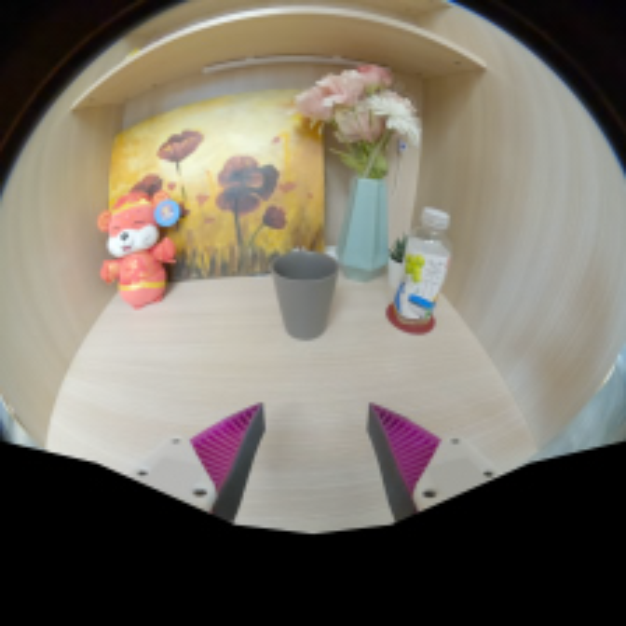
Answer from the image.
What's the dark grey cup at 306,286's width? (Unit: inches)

approx. 2.6 inches

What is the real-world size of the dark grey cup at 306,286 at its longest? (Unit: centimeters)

approx. 12.2 centimeters

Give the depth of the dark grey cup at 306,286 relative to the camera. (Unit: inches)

approx. 11.0 inches

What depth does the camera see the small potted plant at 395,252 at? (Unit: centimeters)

approx. 44.1 centimeters

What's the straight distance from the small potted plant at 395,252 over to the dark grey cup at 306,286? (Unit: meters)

approx. 0.246 meters

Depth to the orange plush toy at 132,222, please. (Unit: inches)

approx. 12.7 inches

